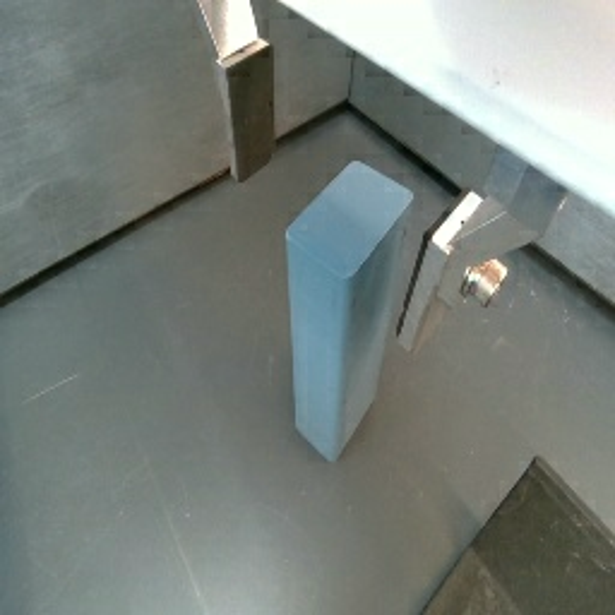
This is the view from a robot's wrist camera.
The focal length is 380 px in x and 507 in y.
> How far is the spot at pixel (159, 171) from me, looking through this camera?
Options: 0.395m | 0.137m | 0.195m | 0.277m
0.277m
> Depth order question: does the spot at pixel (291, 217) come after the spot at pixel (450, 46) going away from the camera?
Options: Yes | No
Yes
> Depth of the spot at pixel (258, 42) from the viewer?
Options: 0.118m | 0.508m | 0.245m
0.118m
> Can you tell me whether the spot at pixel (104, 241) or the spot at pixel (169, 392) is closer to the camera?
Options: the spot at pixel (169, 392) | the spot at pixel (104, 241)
the spot at pixel (169, 392)
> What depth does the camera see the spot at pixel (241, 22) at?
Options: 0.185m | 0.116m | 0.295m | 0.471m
0.116m
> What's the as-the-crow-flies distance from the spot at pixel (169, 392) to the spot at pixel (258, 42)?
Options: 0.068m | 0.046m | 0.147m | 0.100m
0.147m
